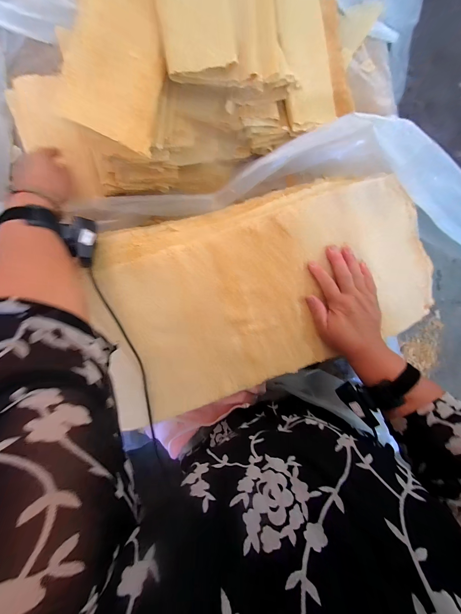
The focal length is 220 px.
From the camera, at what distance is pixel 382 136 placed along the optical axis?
0.323 m

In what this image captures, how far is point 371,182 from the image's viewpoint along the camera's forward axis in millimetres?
358

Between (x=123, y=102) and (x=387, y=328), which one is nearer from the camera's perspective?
(x=123, y=102)

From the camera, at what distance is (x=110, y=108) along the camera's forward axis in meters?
0.289

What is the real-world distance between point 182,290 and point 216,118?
294 mm

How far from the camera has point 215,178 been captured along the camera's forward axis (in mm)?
440

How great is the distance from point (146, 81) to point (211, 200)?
0.178 meters

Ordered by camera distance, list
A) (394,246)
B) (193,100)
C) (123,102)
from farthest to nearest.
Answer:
(394,246), (193,100), (123,102)

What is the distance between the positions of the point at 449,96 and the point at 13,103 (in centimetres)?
151.2

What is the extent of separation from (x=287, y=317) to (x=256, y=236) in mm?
147

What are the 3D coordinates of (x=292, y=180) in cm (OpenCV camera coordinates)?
(12.9, -26.5, 45.5)

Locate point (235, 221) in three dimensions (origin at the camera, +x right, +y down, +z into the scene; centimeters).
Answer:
(0.8, -14.5, 37.0)

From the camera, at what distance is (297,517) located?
0.656 ft

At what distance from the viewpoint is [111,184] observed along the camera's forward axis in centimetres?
40.2

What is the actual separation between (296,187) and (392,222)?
184 mm

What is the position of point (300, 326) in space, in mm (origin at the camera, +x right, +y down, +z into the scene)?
(121, 33, 376)

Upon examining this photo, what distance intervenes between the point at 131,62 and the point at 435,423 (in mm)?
621

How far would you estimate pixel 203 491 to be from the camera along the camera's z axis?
0.222 metres

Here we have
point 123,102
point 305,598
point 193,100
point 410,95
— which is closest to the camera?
point 305,598

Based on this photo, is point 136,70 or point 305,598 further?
point 136,70

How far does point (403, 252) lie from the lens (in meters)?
0.395

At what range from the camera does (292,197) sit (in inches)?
14.24

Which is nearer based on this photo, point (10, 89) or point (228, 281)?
point (228, 281)
